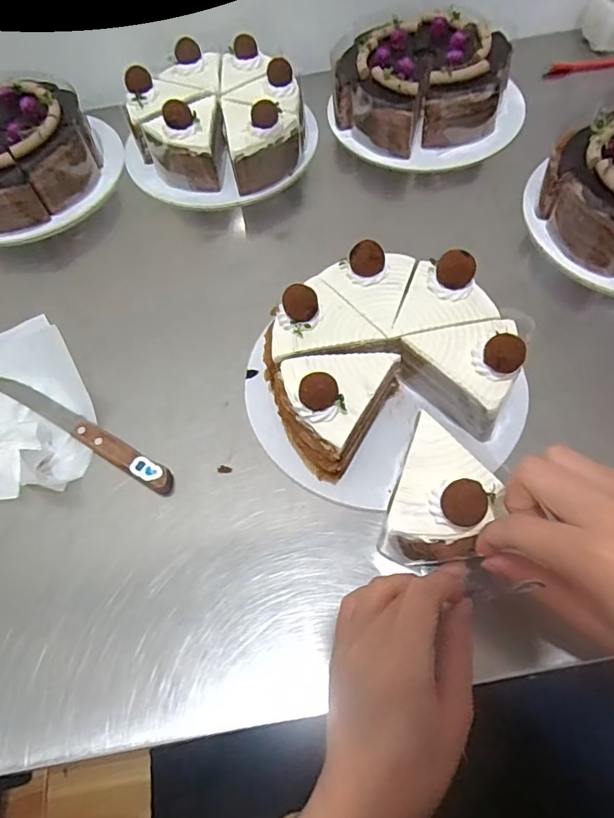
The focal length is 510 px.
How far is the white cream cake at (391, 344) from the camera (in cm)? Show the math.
Opposite edges: (264, 357), (526, 357)
Physical size ≈ 19.0 cm
Size in pixels = 526 - 264 = 262 px
Distance from the camera = focal length · physical size / size in pixels = 510 · 19.0 / 262 = 37.0 cm
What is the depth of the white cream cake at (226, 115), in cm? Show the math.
Opposite edges: (127, 114), (304, 114)
Physical size ≈ 18.4 cm
Size in pixels = 304 - 127 = 177 px
Distance from the camera = focal length · physical size / size in pixels = 510 · 18.4 / 177 = 53.0 cm
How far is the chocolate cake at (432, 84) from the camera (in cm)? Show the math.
Opposite edges: (333, 84), (507, 84)
Physical size ≈ 18.4 cm
Size in pixels = 507 - 333 = 174 px
Distance from the camera = focal length · physical size / size in pixels = 510 · 18.4 / 174 = 53.9 cm
